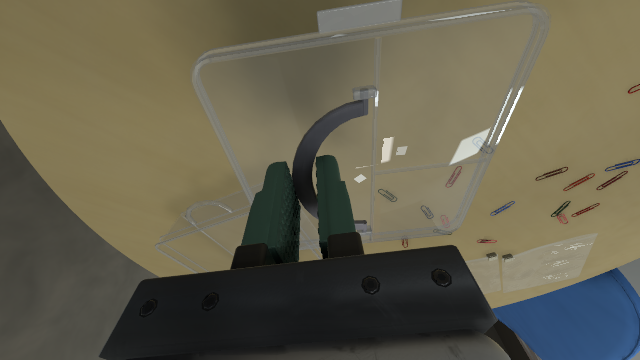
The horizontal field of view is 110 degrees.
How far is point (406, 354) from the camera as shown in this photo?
47 millimetres

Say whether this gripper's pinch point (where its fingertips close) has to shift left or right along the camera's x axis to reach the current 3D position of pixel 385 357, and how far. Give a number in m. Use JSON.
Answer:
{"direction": "right", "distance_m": 0.021}

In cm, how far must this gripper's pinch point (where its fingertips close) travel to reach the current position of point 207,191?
15.2

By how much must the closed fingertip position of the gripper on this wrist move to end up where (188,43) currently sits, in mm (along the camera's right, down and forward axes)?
(-79, -92, 18)

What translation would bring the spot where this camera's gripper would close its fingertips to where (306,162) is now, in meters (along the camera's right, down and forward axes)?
(0.000, -0.012, -0.015)

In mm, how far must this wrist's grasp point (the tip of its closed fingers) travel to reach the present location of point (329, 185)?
34

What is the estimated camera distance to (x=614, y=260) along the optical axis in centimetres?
36.3

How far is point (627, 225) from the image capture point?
301 millimetres

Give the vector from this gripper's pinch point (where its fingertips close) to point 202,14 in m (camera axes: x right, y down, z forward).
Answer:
(-0.065, -0.104, 0.009)

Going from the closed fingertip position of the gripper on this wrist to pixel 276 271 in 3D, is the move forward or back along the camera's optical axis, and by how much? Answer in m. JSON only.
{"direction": "back", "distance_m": 0.066}

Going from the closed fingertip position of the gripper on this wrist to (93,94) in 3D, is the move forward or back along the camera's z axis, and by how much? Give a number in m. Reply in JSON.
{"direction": "forward", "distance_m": 0.037}

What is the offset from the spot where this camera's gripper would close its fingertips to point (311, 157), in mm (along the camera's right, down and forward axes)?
(3, -14, -17)

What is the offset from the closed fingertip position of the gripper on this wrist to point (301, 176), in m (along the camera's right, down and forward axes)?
(-0.003, -0.005, -0.009)

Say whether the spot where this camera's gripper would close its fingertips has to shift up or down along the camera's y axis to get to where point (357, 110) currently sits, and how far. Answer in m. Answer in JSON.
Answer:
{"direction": "up", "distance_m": 0.033}

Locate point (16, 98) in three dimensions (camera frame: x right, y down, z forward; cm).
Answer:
(-22.5, -6.0, 16.8)

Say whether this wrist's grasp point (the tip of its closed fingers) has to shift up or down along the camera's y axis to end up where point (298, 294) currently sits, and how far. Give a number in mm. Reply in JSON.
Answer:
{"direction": "down", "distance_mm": 27}

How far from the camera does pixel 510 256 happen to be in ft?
1.096

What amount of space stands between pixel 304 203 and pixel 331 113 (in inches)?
2.30
